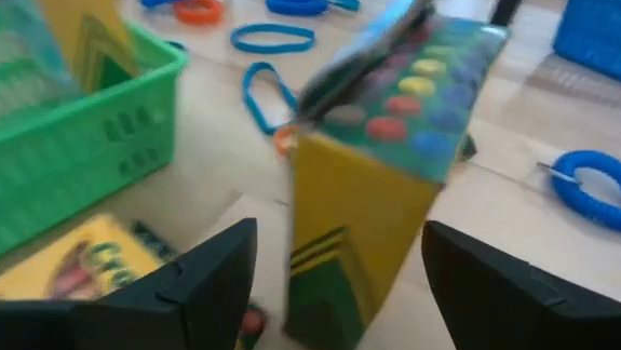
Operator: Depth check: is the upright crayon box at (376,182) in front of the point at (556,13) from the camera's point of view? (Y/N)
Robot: Y.
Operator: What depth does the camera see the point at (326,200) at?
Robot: 2.6 in.
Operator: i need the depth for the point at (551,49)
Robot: 12.5 in.
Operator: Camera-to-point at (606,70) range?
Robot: 11.0 in.
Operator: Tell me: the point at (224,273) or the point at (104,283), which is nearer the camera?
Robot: The point at (224,273).
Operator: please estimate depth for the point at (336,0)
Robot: 13.8 in.
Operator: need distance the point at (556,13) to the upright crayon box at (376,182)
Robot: 18.2 in.
